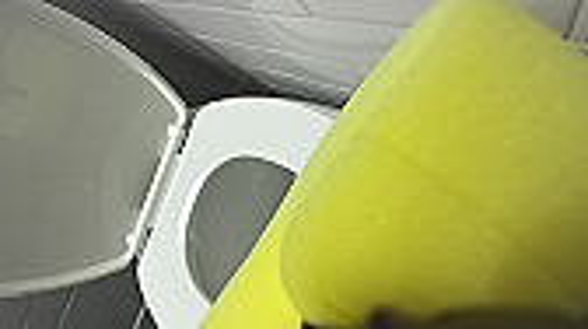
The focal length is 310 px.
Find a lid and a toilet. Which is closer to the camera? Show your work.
Lid: pixel (89, 110), depth ≈ 43.0 cm
Toilet: pixel (134, 183), depth ≈ 49.0 cm
Compare the depths: 43.0 < 49.0
Answer: lid
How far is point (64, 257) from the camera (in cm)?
44.4
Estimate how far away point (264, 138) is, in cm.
41.9
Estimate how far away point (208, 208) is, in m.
0.54
